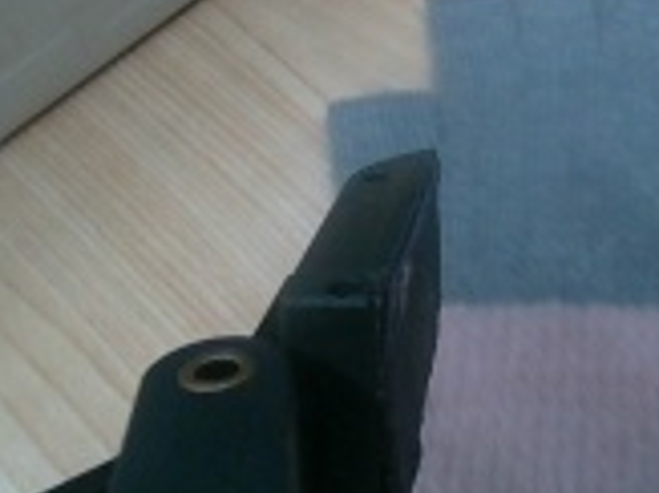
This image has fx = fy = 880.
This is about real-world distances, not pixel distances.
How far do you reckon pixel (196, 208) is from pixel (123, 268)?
22 mm
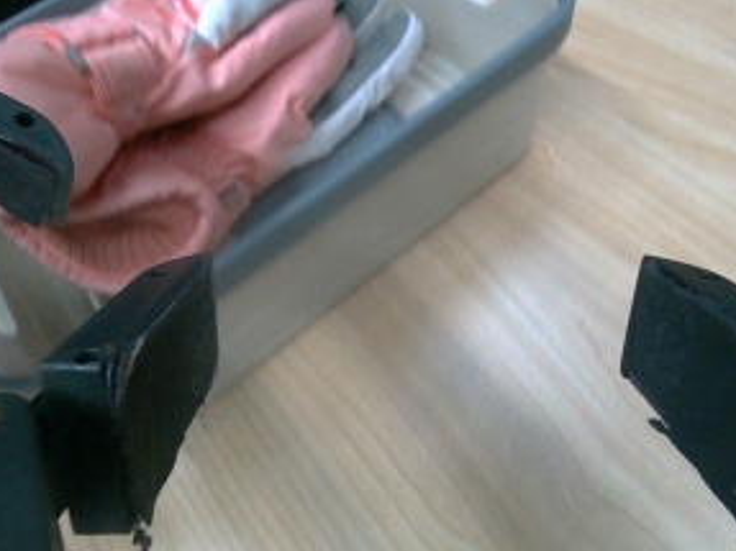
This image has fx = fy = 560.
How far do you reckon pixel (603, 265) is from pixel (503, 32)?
122 mm
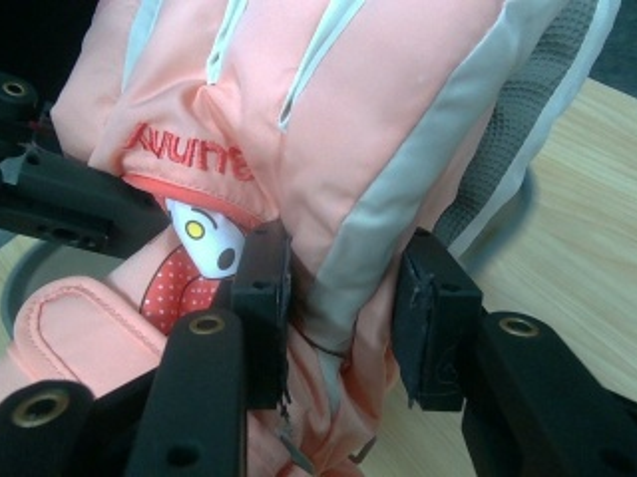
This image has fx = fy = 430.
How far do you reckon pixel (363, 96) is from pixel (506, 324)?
43 mm
